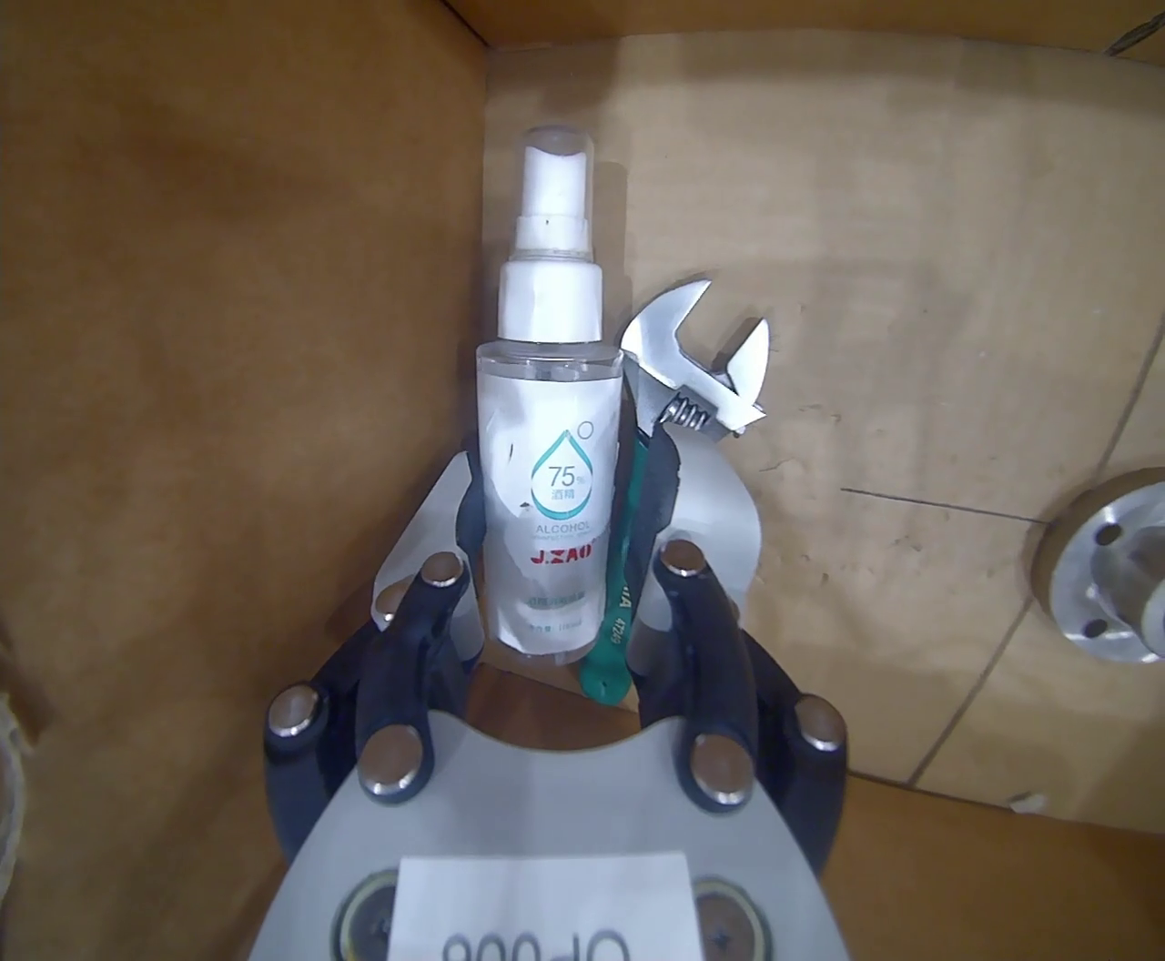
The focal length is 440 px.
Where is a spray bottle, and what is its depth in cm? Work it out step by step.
Location: (546, 473)
Opposite edges: (478, 394), (620, 394)
Span in pixels = 620 - 478 = 142 px
True span ≈ 3.4 cm
Distance from the camera = focal length × true span / span in pixels = 440 × 3.4 / 142 = 10.5 cm
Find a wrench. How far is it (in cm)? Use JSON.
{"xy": [662, 353], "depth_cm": 11.6}
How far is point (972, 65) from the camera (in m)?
0.077
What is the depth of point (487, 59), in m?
0.111
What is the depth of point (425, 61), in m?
0.094
